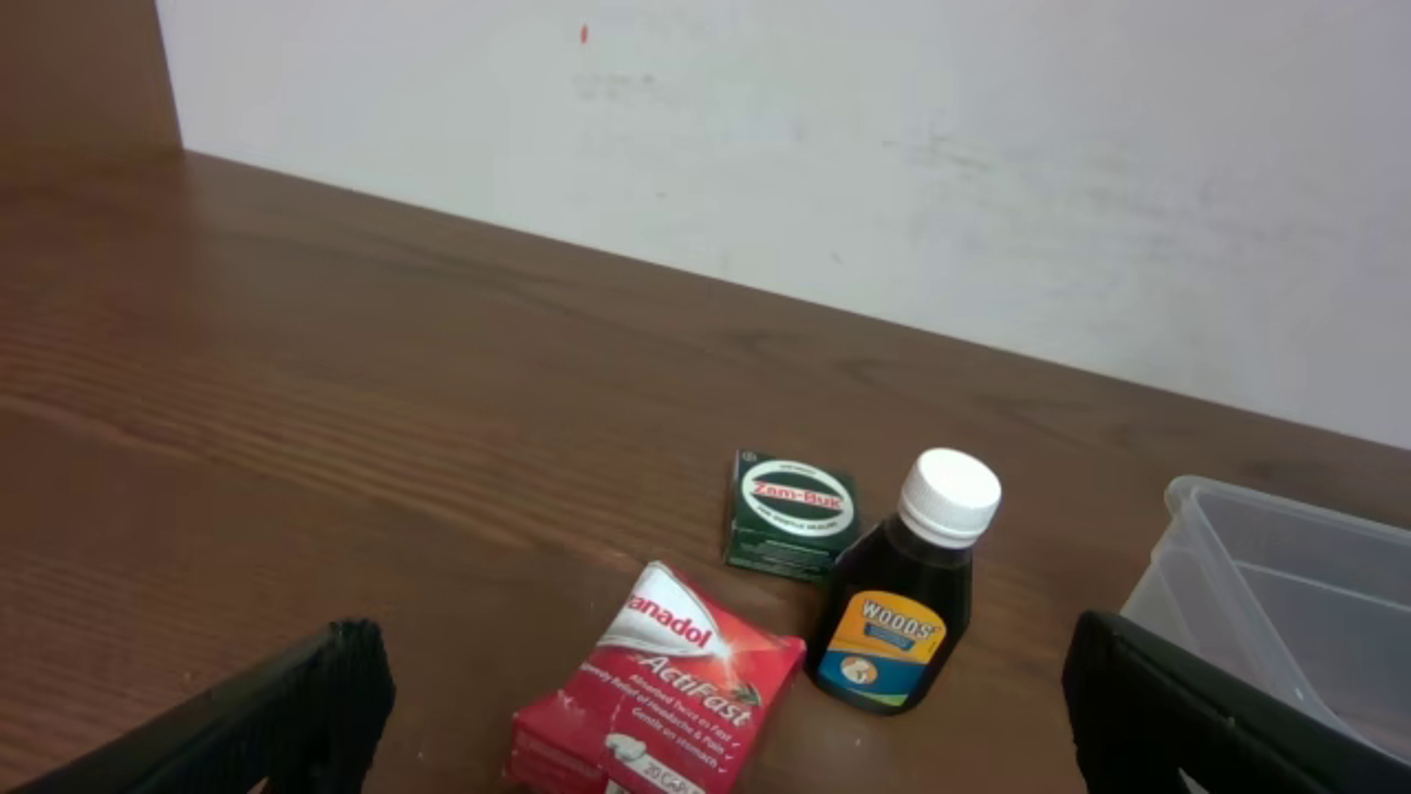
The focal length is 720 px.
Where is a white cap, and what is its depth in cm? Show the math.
Position in the image: (949, 506)
Edges: (928, 541), (969, 458)
Apparent size = sqrt((969 - 928)^2 + (541 - 458)^2) = 93 px
Actual size ≈ 3.2 cm
Depth = focal length * actual size / apparent size = 720 * 3.2 / 93 = 24.8 cm
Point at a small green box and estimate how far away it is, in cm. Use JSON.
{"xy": [796, 521], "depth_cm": 33.5}
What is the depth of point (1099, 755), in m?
0.088
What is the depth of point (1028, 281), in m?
0.580
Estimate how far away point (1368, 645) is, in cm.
29.9
